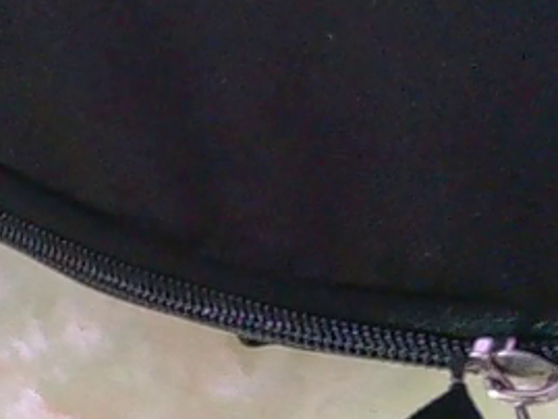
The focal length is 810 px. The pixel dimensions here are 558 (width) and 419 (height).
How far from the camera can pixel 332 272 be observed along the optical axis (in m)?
0.155

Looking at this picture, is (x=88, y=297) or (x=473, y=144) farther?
(x=88, y=297)

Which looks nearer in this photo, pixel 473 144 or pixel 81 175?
pixel 473 144

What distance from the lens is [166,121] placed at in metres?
0.167

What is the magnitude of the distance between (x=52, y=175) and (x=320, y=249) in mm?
61

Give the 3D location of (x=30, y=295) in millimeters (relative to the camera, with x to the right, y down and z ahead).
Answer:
(-84, 29, 268)

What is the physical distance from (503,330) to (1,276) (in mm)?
191

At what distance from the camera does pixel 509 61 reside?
14.5cm

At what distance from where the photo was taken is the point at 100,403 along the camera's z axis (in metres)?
0.250

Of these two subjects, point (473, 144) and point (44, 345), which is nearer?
point (473, 144)

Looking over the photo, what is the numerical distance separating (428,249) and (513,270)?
0.050 feet

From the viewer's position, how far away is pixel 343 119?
0.155 m

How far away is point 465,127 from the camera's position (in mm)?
147

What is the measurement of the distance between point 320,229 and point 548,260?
4.1 cm

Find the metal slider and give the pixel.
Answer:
(515, 382)

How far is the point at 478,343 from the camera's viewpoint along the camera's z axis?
0.143 meters

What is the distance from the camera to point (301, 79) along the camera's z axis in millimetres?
160

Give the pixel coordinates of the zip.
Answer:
(191, 303)

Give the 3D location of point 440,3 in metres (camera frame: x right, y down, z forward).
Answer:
(0.030, -0.039, 0.152)
